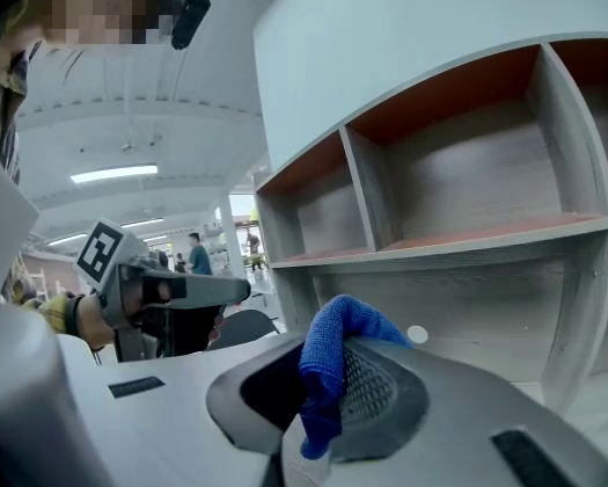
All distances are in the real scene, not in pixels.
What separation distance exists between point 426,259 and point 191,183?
12.708 feet

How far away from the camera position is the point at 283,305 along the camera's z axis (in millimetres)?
479

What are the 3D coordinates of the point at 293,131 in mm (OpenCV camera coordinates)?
(-39, -353, 500)

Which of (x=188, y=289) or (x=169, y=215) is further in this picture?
(x=169, y=215)

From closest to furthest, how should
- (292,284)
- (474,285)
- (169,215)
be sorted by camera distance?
(474,285) < (292,284) < (169,215)

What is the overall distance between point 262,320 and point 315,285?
61.7 cm

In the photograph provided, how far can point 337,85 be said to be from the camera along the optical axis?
35.1 cm

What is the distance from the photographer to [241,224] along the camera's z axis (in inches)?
153.34

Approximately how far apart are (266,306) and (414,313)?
3.407 metres

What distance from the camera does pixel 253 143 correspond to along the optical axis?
8.497ft

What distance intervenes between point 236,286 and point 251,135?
2.852 meters

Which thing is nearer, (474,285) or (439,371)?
(439,371)

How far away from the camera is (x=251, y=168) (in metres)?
3.027

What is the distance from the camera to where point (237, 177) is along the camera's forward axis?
10.735 ft

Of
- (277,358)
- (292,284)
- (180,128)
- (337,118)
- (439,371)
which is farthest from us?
(180,128)

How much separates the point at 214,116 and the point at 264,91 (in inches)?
66.75

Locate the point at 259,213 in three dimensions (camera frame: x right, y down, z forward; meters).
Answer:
(-0.121, -0.080, 0.472)

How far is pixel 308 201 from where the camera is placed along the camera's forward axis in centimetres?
50.8

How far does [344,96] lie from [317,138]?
20.0cm

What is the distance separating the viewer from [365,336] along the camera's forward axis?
92mm

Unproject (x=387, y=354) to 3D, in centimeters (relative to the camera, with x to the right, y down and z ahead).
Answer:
(3.8, 5.2, 6.8)

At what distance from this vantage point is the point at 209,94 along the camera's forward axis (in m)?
1.485
